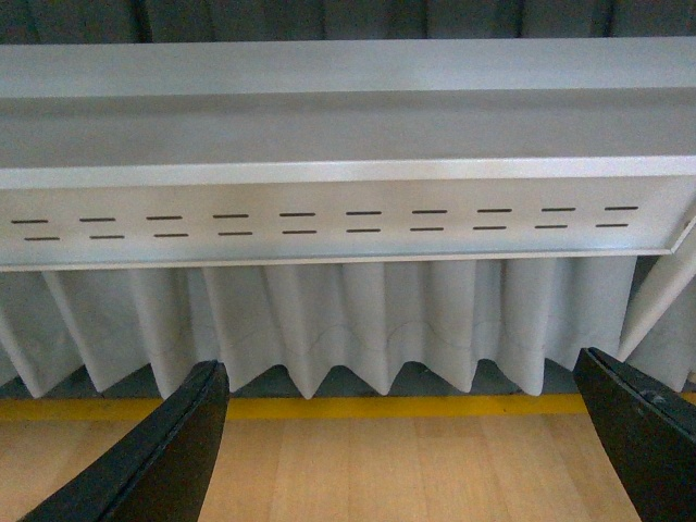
Q: Estimate depth: the surface at [169, 297].
A: 36 cm
B: 73 cm
A: B
Q: Estimate depth: the surface at [129, 364].
A: 38 cm
B: 76 cm
A: B
Q: Estimate depth: the surface at [13, 378].
A: 38 cm
B: 155 cm
C: 77 cm
A: C
Q: Estimate depth: the surface at [252, 320].
A: 27 cm
B: 79 cm
C: 46 cm
D: 136 cm
A: B
Q: Estimate depth: the surface at [84, 17].
A: 119 cm
B: 58 cm
A: B
Q: Estimate depth: the surface at [294, 280].
A: 37 cm
B: 70 cm
A: B
Q: Report the depth value at the surface at [123, 357].
A: 37 cm
B: 78 cm
C: 339 cm
D: 162 cm
A: B
